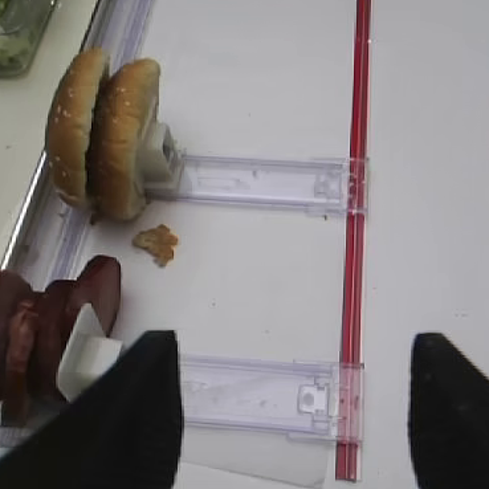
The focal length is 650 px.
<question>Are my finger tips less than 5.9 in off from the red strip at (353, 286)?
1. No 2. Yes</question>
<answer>1</answer>
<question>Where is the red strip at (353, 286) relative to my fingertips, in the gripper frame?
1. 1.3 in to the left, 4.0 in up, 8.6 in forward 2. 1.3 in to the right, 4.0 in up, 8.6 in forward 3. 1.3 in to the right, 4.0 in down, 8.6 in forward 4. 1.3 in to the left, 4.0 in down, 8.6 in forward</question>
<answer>3</answer>
